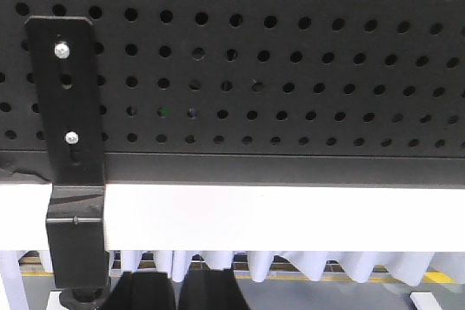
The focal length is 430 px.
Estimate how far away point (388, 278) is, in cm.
135.6
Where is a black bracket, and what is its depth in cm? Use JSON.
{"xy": [60, 41], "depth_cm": 20.5}
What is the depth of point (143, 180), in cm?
26.0
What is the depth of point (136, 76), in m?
0.222
